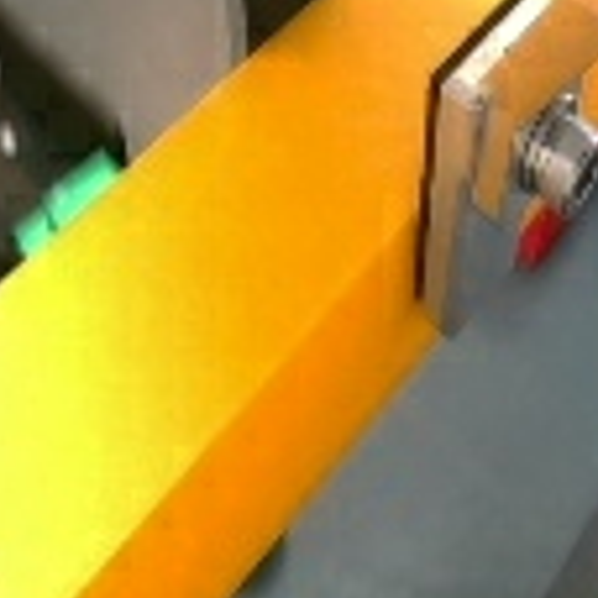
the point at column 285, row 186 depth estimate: 0.121 m.
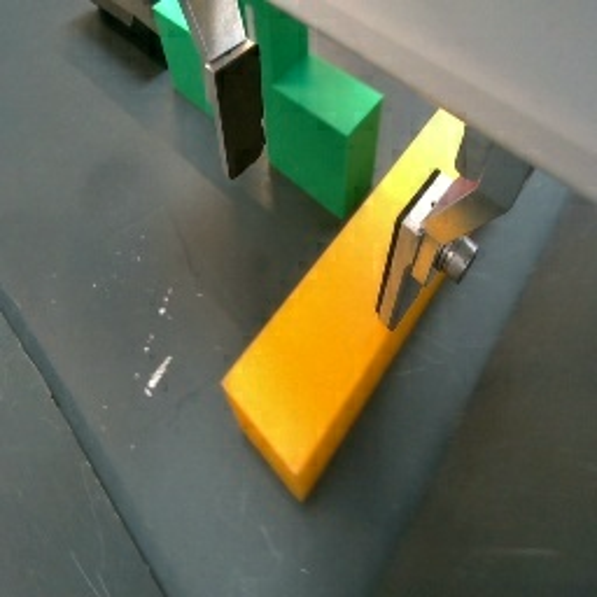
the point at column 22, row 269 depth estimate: 0.210 m.
